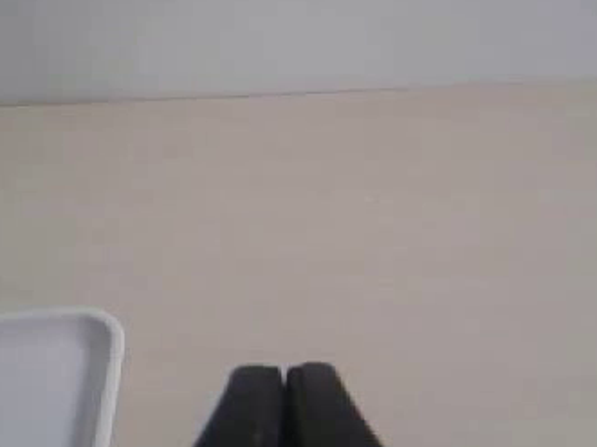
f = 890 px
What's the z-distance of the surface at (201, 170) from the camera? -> Approximately 23.1 inches.
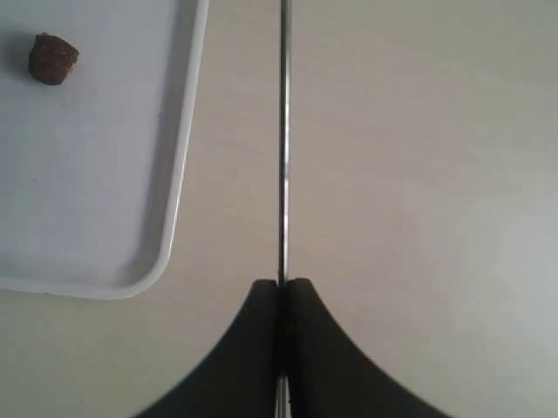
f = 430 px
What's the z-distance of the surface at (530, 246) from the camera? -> Approximately 11.7 inches.
